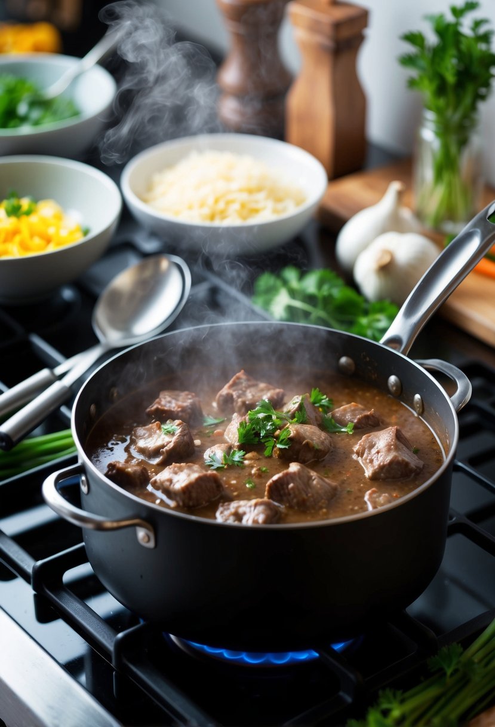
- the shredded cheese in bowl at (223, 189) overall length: 0.147 m.
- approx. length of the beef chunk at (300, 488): 0.045 m.
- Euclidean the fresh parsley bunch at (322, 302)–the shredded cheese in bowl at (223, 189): 0.180 m.
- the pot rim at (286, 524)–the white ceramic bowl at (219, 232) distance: 0.480 m.
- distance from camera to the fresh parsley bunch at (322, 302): 1.153 m.
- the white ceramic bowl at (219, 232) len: 0.193 m.
